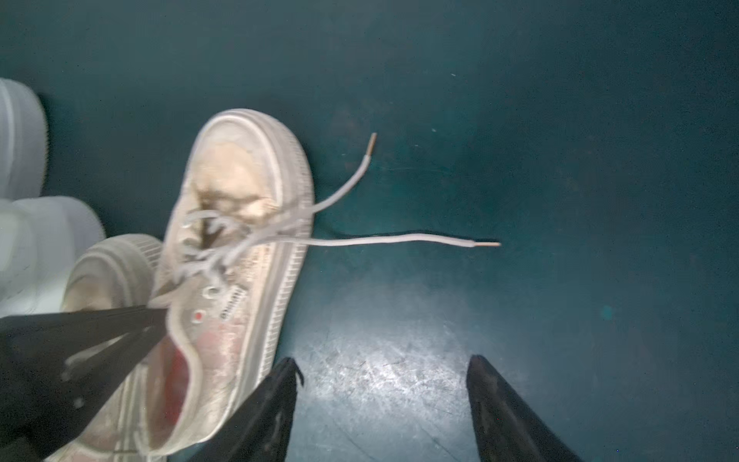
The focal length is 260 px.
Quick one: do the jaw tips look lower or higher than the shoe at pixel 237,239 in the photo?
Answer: Lower
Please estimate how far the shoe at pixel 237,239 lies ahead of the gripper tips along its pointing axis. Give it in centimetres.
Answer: About 11.0 cm
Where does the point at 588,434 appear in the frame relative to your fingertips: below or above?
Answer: Below
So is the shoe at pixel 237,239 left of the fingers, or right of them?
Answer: Left
